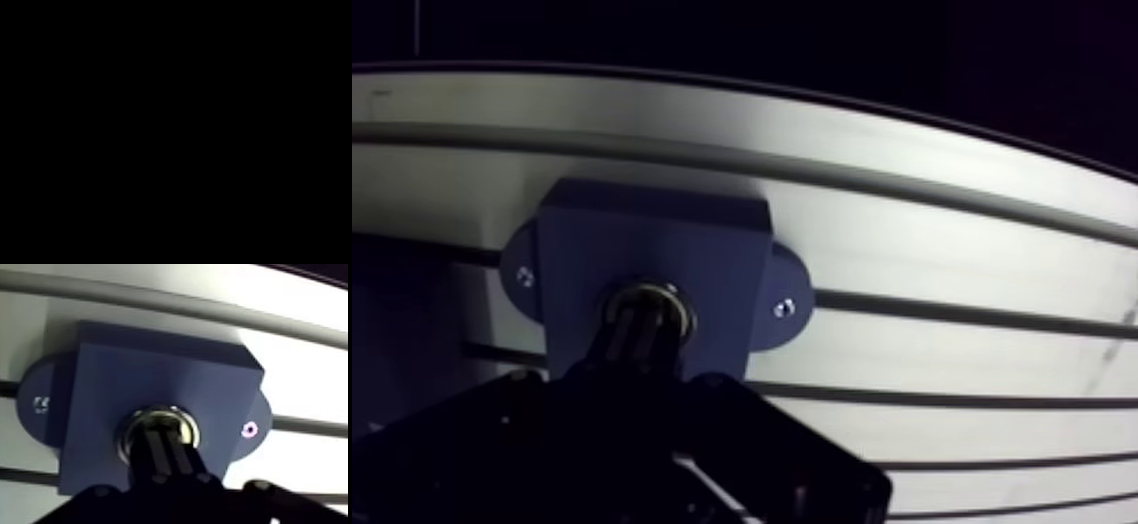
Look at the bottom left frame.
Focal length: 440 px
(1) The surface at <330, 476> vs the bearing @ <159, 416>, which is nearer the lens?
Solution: The bearing @ <159, 416>, by the look of it.
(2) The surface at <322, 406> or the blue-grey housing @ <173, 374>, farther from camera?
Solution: The surface at <322, 406>, I'd say.
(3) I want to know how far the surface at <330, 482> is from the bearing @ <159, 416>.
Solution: Roughly 5.4 inches in a straight line.
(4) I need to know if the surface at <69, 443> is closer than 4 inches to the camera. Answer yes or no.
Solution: No.
